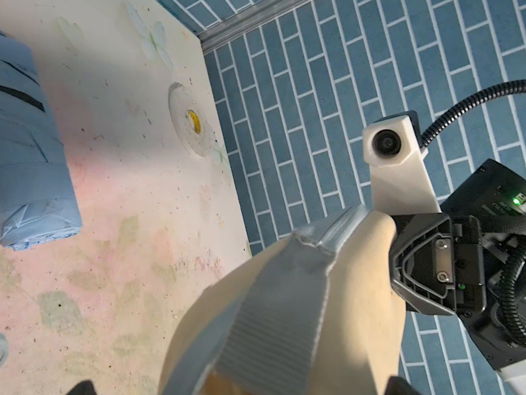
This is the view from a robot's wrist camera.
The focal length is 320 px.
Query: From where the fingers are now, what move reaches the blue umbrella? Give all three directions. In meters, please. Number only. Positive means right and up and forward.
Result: -0.16, 0.02, 0.16
